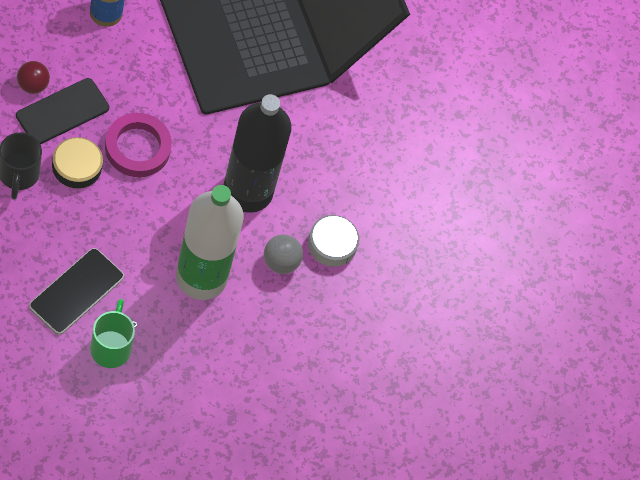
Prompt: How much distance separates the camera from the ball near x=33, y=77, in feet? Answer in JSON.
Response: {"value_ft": 14.3}

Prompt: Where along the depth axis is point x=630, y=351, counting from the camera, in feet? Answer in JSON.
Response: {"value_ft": 14.2}

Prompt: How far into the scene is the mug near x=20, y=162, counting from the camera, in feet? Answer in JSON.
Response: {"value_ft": 14.2}

